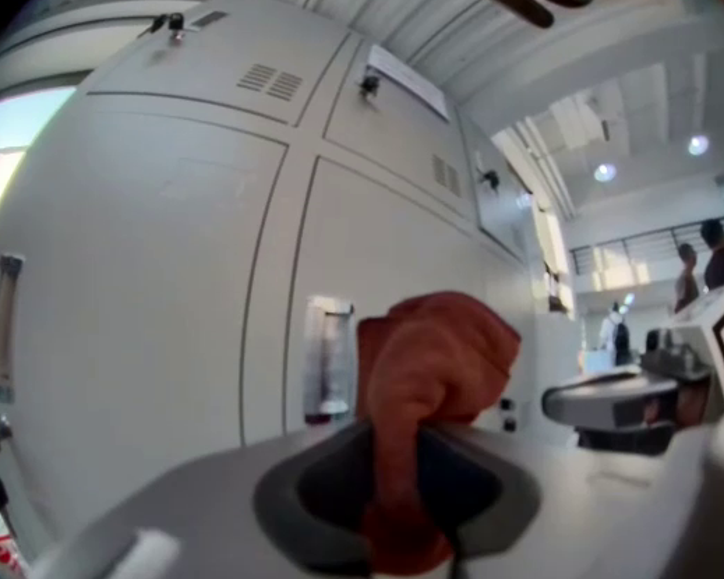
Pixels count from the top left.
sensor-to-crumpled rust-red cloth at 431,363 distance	3.7 inches
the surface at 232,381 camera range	5.1 inches
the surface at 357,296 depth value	7.6 inches
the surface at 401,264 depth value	8.9 inches
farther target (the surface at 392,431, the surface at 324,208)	The surface at 324,208
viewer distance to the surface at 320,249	7.2 inches
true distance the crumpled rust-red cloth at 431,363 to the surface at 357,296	4.3 inches
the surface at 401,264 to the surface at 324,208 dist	3.8 inches
